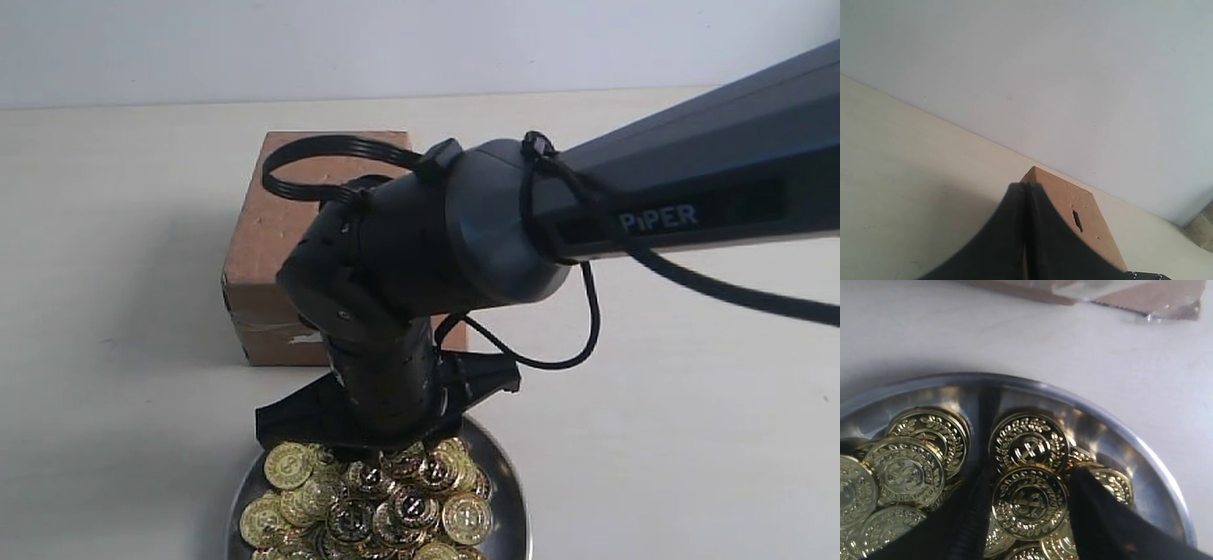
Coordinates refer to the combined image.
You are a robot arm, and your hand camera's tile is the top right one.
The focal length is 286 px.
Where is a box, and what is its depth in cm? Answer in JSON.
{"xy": [1096, 234], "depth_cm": 42.8}
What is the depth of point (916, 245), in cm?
37.3
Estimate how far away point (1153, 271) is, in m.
0.632
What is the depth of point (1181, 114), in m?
0.746
